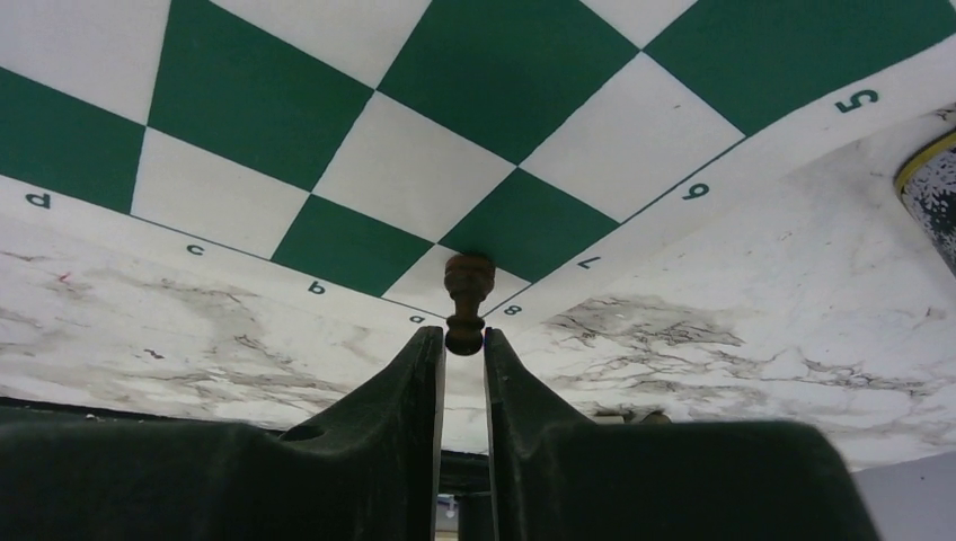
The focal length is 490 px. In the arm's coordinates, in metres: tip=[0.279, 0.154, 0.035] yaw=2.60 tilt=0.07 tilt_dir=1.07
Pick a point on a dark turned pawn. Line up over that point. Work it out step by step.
Dark turned pawn: pixel (469, 269)
Going straight down, the gripper lands at: (463, 335)
Error right in the image ≈ 0.002 m
Error up in the image ≈ 0.015 m
Image right, in the arm's axes = (cos(yaw), sin(yaw)) = (cos(2.60), sin(2.60)) = (-0.857, 0.516)
Image up, in the arm's axes = (-sin(yaw), cos(yaw)) = (-0.516, -0.857)
Move = error right · image right + error up · image up = 0.002 · (-0.857, 0.516) + 0.015 · (-0.516, -0.857) = (-0.009, -0.012) m
New position = tip + move = (0.279, 0.154) + (-0.009, -0.012) = (0.270, 0.142) m
Length of the move = √((-0.009)² + (-0.012)²) = 0.015 m
Already lined up (within 0.02 m)? 0.015 < 0.02, so yes
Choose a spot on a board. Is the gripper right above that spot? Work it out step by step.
Board: pixel (293, 147)
Going straight down, the gripper lands at: (463, 335)
Error right in the image ≈ -0.038 m
Error up in the image ≈ 0.059 m
Image right, in the arm's axes = (cos(yaw), sin(yaw)) = (cos(2.60), sin(2.60)) = (-0.857, 0.516)
Image up, in the arm's axes = (-sin(yaw), cos(yaw)) = (-0.516, -0.857)
Move = error right · image right + error up · image up = -0.038 · (-0.857, 0.516) + 0.059 · (-0.516, -0.857) = (0.002, -0.070) m
New position = tip + move = (0.279, 0.154) + (0.002, -0.070) = (0.281, 0.084) m
Length of the move = √(0.002² + (-0.070)²) = 0.070 m
Lined up (within 0.02 m)? 0.070 ≥ 0.02, so no
